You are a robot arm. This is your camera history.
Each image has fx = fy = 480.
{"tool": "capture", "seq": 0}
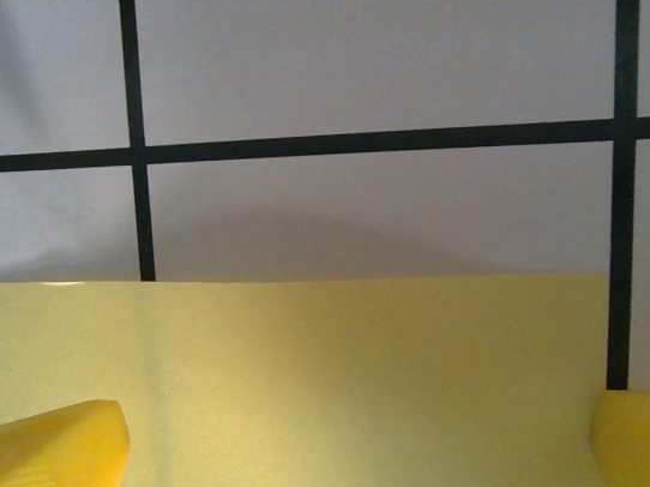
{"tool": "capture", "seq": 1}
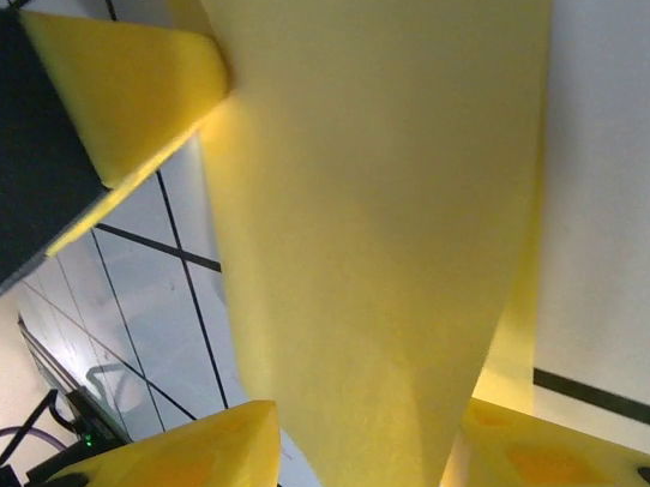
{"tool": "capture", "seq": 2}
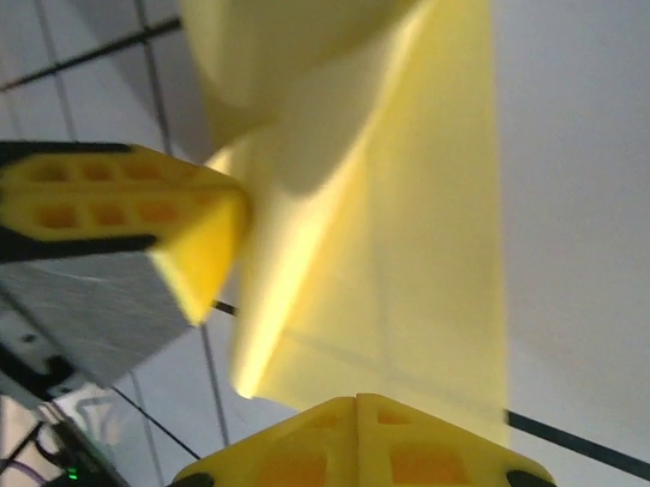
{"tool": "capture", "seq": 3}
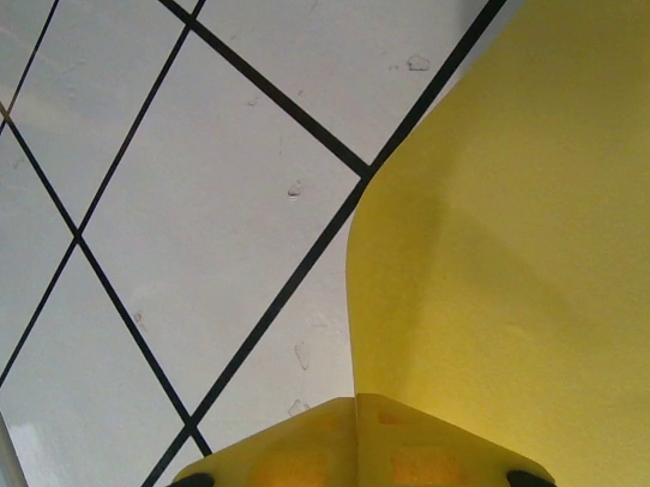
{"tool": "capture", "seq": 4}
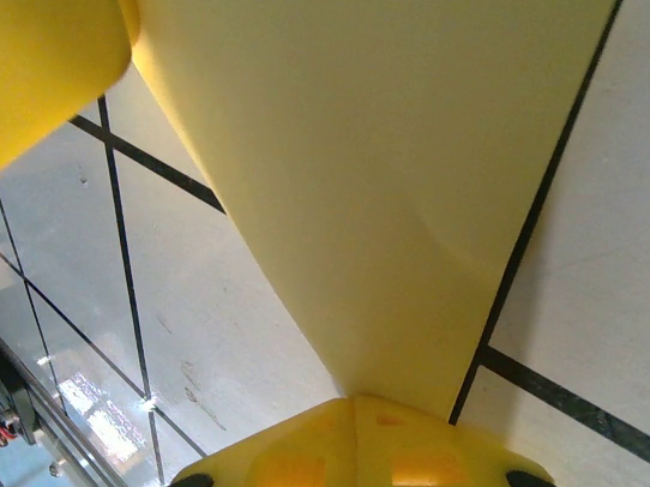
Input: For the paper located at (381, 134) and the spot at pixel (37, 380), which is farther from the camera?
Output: The more distant is the spot at pixel (37, 380).
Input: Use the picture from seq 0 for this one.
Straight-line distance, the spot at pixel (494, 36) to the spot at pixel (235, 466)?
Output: About 10.8 centimeters apart.
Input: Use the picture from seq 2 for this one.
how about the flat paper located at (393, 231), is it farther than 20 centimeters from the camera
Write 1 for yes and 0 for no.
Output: 0
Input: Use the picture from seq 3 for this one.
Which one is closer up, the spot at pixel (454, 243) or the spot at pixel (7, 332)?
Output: The closer one is the spot at pixel (454, 243).
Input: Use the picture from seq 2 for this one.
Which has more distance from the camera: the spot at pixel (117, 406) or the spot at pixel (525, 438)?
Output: I think the spot at pixel (117, 406).
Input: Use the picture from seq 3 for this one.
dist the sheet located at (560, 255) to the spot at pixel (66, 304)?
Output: I get 19.5 centimeters.
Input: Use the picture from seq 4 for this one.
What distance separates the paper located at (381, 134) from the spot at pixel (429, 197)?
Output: Roughly 1.1 centimeters.
